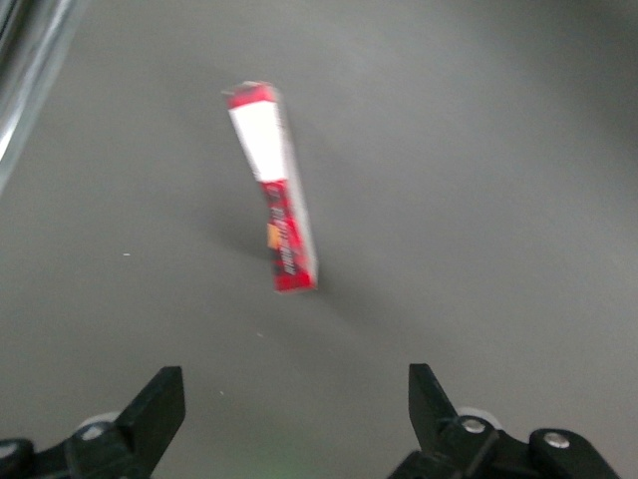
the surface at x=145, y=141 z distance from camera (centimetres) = 48.4
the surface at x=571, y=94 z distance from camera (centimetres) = 44.9
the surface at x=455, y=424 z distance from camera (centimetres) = 10.6
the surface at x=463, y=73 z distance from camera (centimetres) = 44.8
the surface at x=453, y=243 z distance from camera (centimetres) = 49.9
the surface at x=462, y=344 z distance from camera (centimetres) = 53.4
